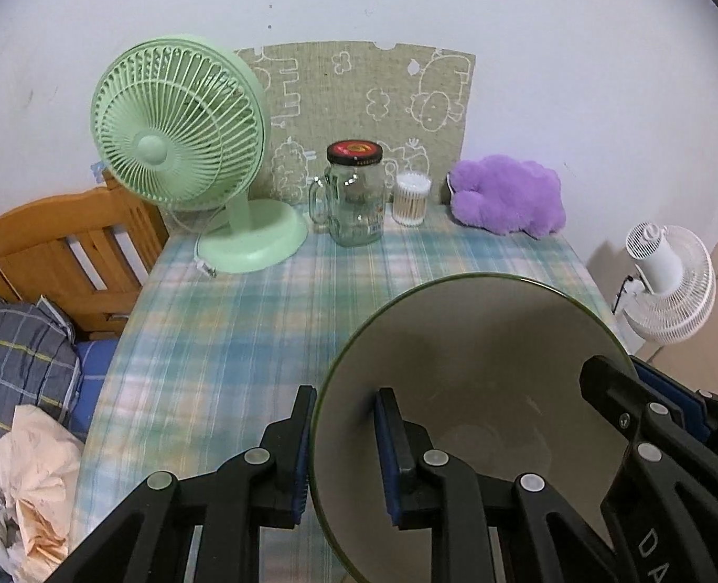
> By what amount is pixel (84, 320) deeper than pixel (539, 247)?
Pixel (84, 320) sits 20.1cm further back.
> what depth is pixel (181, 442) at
About 25.6cm from the camera.
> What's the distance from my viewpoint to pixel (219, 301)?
About 38.6cm.
